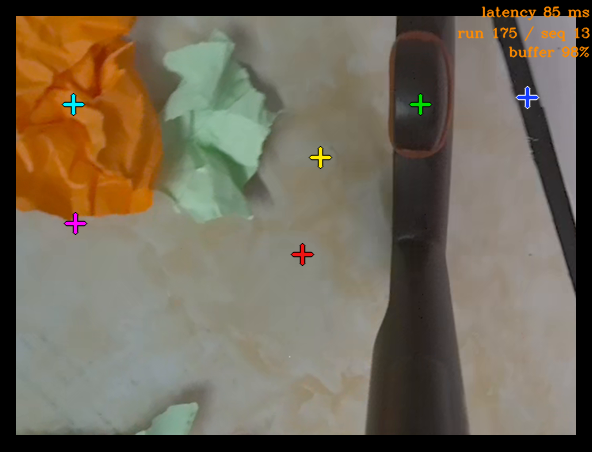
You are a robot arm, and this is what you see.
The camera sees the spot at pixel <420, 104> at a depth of 134 mm.
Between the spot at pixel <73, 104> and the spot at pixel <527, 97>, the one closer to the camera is the spot at pixel <73, 104>.
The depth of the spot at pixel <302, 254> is 254 mm.
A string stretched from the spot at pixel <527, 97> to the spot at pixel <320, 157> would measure 163 mm.
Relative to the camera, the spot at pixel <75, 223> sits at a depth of 213 mm.
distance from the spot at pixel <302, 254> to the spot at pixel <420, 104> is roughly 131 mm
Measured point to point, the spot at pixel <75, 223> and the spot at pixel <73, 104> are 40 mm apart.
